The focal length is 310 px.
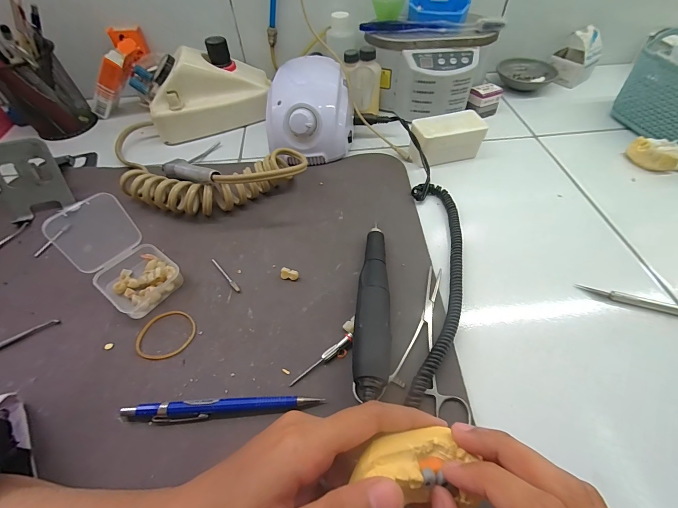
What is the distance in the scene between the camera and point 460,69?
38.6 centimetres

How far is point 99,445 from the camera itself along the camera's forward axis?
20.7 cm

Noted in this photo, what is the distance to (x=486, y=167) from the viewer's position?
384mm

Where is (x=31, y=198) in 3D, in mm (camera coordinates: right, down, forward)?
(-345, -62, 345)

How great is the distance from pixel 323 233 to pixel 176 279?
5.64 inches

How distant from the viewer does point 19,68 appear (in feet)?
1.224

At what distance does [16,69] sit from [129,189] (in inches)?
9.13

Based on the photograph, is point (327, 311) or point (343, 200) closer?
point (327, 311)

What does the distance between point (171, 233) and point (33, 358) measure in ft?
0.474

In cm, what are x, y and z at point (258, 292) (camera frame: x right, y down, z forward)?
(-7.2, 3.5, 27.5)

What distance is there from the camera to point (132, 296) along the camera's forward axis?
267 mm

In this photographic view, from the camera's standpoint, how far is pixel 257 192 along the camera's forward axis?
34.2 cm

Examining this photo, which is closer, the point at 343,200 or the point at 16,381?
the point at 16,381

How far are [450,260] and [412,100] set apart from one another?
247 millimetres

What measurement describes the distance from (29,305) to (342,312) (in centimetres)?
27.5

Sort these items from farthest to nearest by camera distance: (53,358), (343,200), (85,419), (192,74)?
(192,74) > (343,200) > (53,358) > (85,419)

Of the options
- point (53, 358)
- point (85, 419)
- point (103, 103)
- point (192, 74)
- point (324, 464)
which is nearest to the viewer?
point (324, 464)

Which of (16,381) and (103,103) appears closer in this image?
(16,381)

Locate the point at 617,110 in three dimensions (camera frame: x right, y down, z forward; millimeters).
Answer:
(387, -200, 428)

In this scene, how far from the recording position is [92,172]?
405 mm

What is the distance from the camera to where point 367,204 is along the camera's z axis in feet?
1.129

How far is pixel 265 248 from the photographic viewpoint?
0.306 meters

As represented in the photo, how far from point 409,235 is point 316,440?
0.722ft
